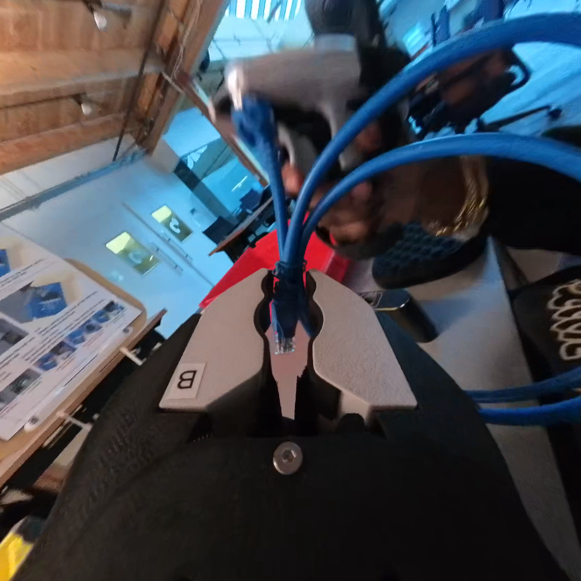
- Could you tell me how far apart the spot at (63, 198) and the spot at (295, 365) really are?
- They're about 547 cm apart.
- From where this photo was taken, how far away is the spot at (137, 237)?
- Approximately 463 cm.
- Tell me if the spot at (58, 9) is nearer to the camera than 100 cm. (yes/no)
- No.
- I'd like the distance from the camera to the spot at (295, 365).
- It's roughly 32 cm from the lens.
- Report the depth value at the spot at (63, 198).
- I'd say 399 cm.
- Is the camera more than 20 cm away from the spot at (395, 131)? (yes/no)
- No.
